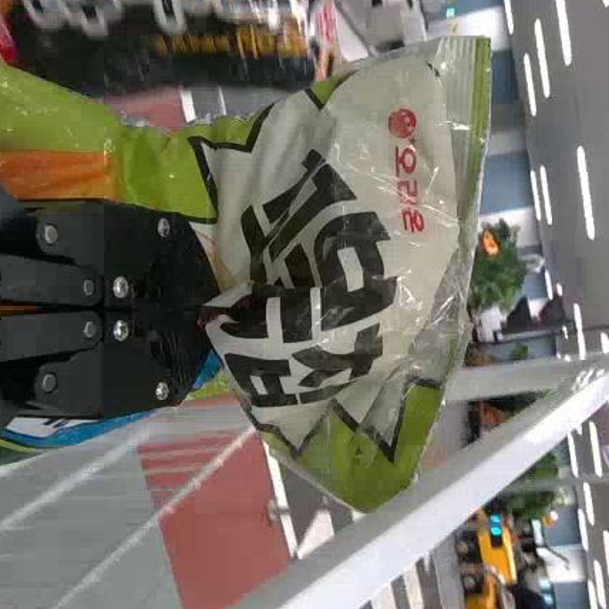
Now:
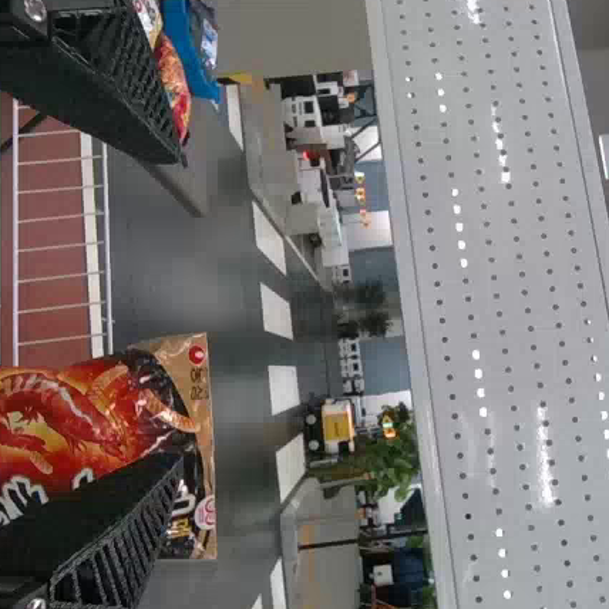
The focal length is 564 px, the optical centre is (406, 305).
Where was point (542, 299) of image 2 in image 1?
out of view
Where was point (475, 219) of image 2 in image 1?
out of view
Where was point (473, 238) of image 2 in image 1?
out of view
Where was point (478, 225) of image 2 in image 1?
out of view
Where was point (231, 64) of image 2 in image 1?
out of view
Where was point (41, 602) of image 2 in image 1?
on the gripper
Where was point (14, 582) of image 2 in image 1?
on the gripper
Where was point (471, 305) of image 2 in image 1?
out of view
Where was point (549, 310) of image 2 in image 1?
out of view
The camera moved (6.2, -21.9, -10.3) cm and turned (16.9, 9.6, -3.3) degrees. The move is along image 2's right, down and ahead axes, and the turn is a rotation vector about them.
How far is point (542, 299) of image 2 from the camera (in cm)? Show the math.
Match in image 1: out of view, so can't triangulate
Estimated depth ≈ 48.2 cm
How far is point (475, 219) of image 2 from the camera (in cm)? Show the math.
Match in image 1: out of view, so can't triangulate
Estimated depth ≈ 49.1 cm
